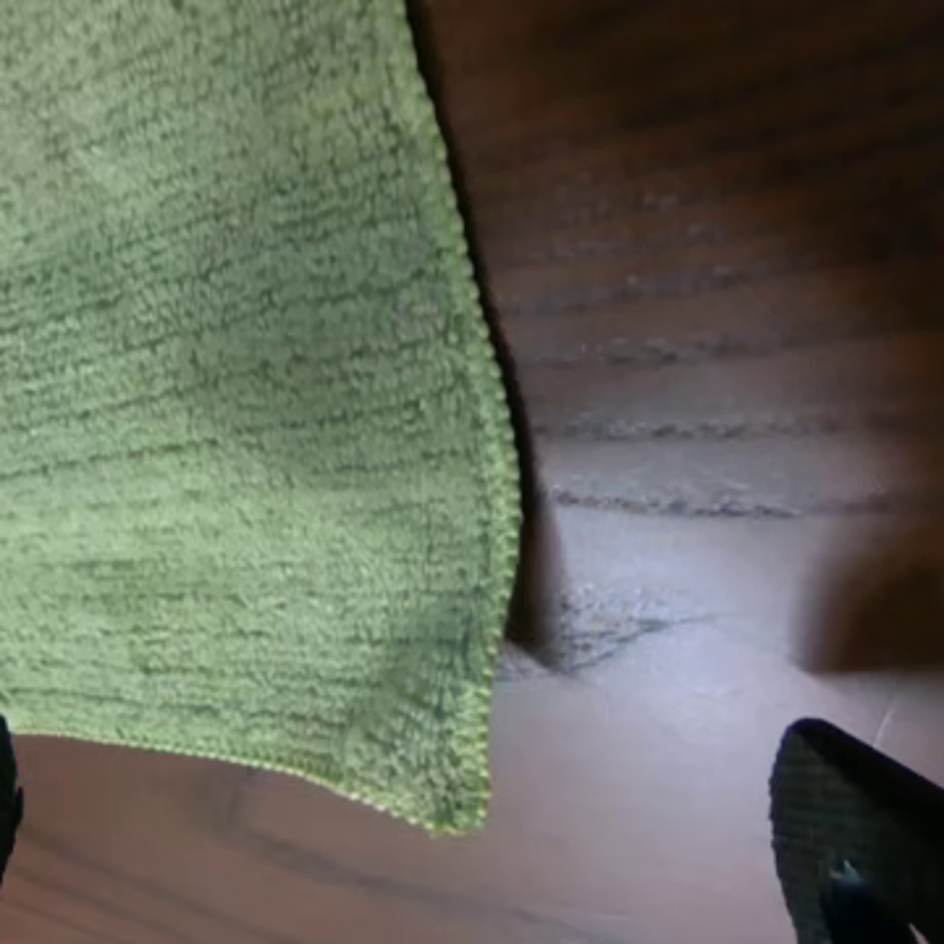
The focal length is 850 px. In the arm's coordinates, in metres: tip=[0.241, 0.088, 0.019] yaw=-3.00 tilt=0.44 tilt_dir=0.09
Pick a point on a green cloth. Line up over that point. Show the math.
Green cloth: pixel (35, 447)
Going straight down, the gripper lands at: (457, 670)
Gap right in the picture: about -0.084 m
Gap up in the picture: about 0.013 m
Picture right, in the arm's axes = (cos(yaw), sin(yaw)) = (cos(-3.00), sin(-3.00)) = (-0.990, -0.141)
Picture up, in the arm's axes = (-sin(yaw), cos(yaw)) = (0.141, -0.990)
Move = gap right * picture right + gap up * picture up = -0.084 * (-0.990, -0.141) + 0.013 * (0.141, -0.990) = (0.085, -0.001) m
Target = tip + move = (0.241, 0.088) + (0.085, -0.001) = (0.326, 0.087) m
Distance to move = sqrt(0.085^2 + (-0.001)^2) = 0.085 m
Lined up before the move (within 0.02 m)? 0.085 >= 0.02, so no
